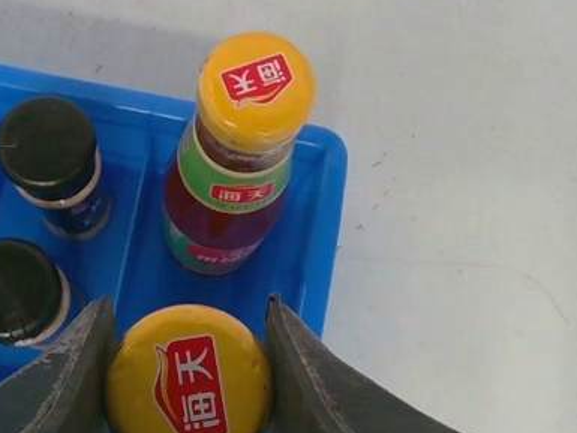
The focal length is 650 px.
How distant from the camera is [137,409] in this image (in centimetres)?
11.7

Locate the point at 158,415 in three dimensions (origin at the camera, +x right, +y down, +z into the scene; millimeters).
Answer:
(-24, 37, 117)

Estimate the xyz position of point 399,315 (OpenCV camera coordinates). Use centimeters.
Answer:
(6.1, 5.6, 37.5)

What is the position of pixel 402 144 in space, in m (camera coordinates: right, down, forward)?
(0.066, -0.042, 0.401)

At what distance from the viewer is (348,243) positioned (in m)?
0.38

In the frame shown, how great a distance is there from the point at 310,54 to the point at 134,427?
1.059ft

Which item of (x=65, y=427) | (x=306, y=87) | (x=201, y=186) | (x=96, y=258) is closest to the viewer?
(x=65, y=427)

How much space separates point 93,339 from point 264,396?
0.113ft

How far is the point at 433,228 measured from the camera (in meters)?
0.39

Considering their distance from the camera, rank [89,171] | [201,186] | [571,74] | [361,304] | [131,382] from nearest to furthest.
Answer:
[131,382], [201,186], [89,171], [361,304], [571,74]

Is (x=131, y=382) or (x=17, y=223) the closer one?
(x=131, y=382)

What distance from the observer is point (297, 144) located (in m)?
0.30

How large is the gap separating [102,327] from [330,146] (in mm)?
194

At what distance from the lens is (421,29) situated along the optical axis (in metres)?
0.42

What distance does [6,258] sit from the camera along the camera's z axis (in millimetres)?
236

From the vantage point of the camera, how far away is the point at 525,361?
382mm

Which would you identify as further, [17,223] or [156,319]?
[17,223]

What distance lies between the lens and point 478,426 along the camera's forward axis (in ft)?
1.21

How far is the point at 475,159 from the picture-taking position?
40.7 centimetres

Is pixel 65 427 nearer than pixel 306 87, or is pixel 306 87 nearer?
pixel 65 427

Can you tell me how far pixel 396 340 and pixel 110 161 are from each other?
188 millimetres

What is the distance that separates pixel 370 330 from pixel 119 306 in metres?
0.14

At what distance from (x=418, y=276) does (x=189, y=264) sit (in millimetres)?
135
